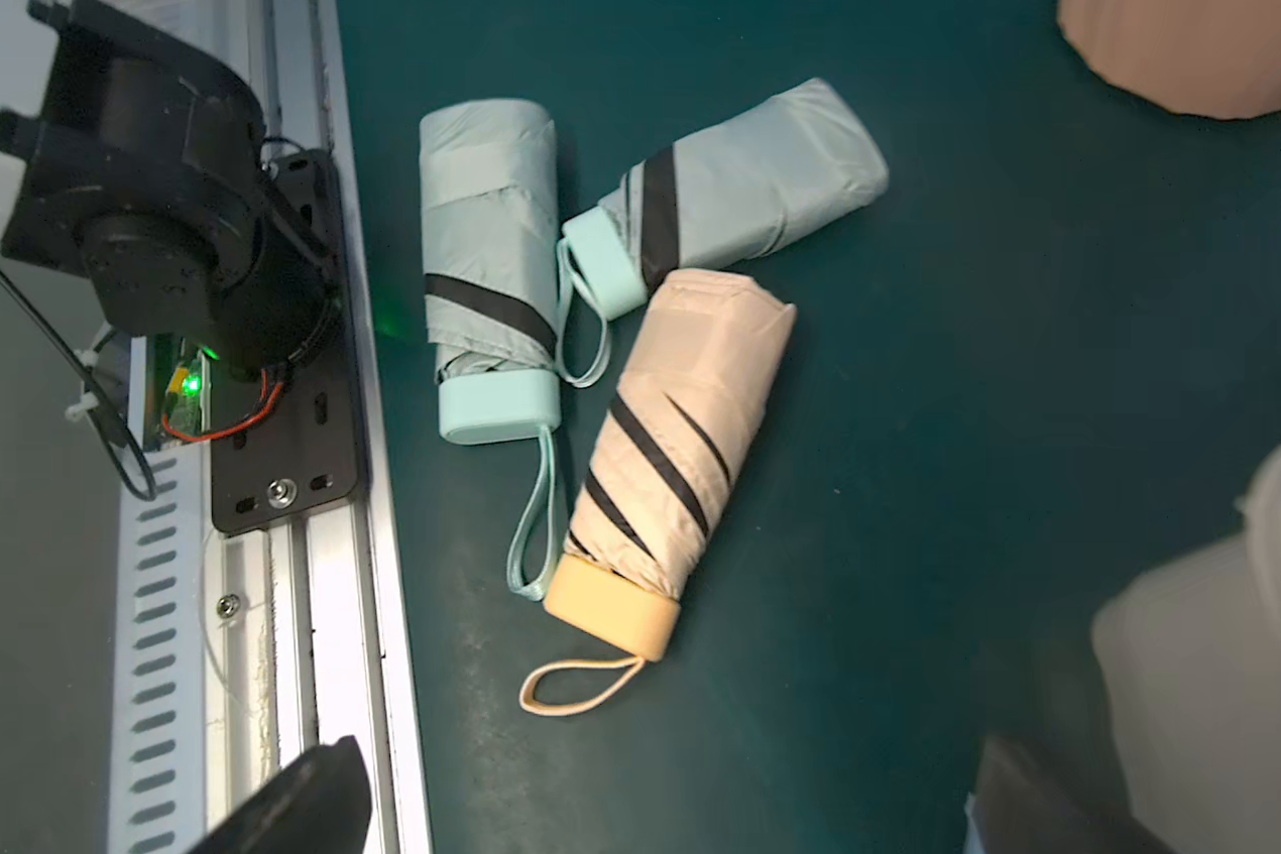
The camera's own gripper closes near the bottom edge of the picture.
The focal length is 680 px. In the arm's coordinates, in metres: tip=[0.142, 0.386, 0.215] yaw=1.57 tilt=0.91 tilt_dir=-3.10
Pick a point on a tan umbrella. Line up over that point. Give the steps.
Tan umbrella: pixel (687, 405)
Where the gripper would land: (704, 770)
Error right in the image ≈ -0.004 m
Error up in the image ≈ 0.129 m
Image right, in the arm's axes = (cos(yaw), sin(yaw)) = (cos(1.57), sin(1.57)) = (0.001, 1.000)
Image up, in the arm's axes = (-sin(yaw), cos(yaw)) = (-1.000, 0.001)
Move = error right × image right + error up × image up = -0.004 × (0.001, 1.000) + 0.129 × (-1.000, 0.001) = (-0.129, -0.004) m
Target = tip + move = (0.142, 0.386) + (-0.129, -0.004) = (0.013, 0.382) m
Length of the move = √((-0.129)² + (-0.004)²) = 0.129 m
Already lined up (within 0.02 m)? 0.129 ≥ 0.02, so no
